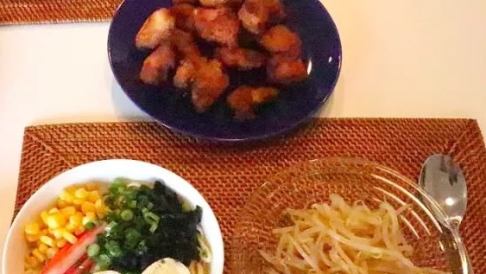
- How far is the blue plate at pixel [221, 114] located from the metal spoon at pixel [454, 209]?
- 20.4 cm.
